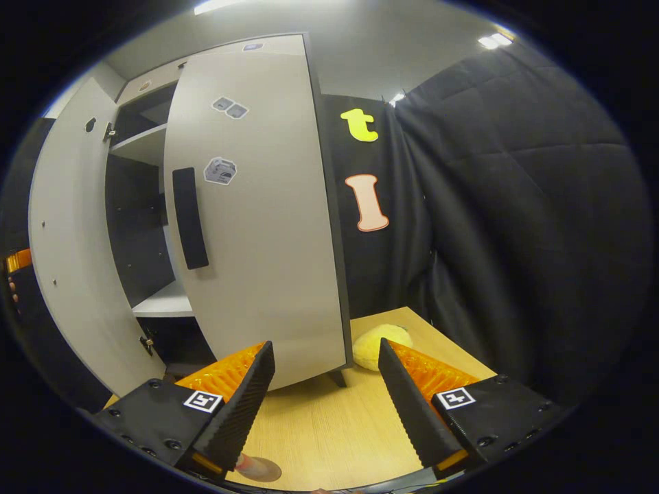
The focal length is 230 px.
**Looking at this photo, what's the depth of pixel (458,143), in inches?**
~29.3 in

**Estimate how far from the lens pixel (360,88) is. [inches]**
~42.6 in

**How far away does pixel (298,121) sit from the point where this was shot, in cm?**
~31.3 cm

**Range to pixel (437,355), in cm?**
~58.4 cm

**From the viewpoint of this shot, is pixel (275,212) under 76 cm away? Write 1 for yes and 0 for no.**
1

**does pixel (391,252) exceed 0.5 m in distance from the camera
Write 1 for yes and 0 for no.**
1

